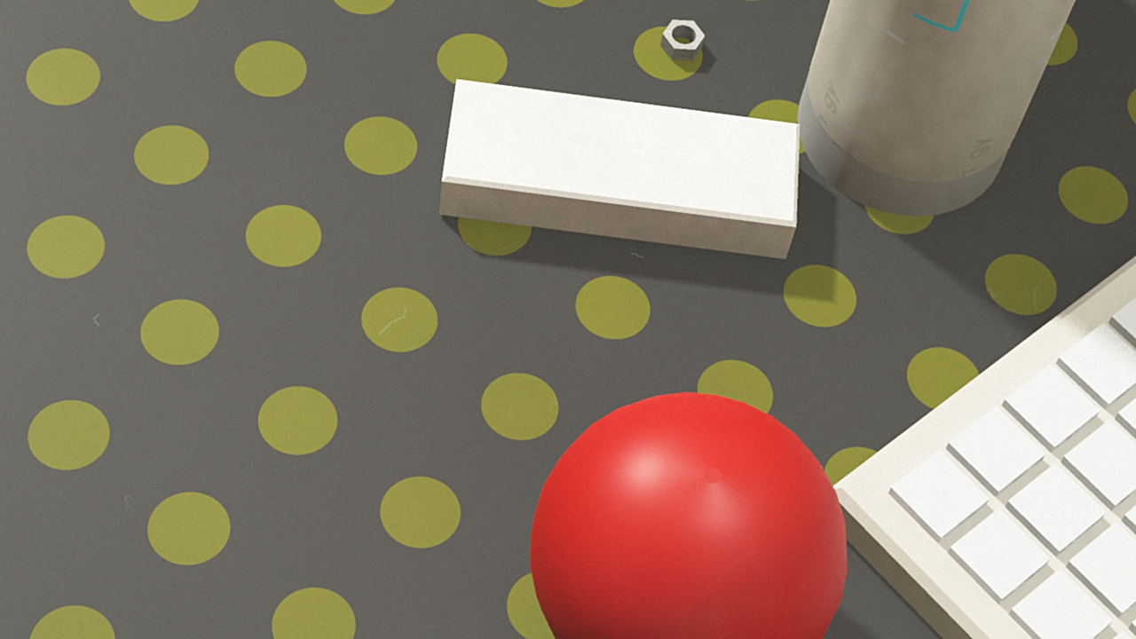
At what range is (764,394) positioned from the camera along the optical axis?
1.746 feet

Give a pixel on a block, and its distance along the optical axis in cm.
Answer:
(621,169), 54.4 cm

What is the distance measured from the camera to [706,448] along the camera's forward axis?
446 mm

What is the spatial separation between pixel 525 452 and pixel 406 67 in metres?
0.116

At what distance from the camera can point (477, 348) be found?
531mm

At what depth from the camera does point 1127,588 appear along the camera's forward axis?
1.622 ft

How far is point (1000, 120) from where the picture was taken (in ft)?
1.766

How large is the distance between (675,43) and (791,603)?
0.189 metres

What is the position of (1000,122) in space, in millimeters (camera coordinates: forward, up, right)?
(539, 48, 105)

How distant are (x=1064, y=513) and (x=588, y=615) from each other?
12.3cm

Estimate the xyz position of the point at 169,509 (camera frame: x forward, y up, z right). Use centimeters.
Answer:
(50.0, -4.3, -8.9)

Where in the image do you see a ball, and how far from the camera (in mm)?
(688, 528), 437 mm

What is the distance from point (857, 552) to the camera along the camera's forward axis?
51.2 cm

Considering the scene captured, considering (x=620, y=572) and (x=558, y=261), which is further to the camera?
(x=558, y=261)

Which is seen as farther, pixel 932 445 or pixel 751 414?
pixel 932 445

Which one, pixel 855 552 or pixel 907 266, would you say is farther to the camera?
pixel 907 266

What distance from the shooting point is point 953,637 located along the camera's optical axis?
0.496 metres

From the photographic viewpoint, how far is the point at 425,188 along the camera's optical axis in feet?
1.819

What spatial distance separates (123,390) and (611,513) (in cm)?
13.4
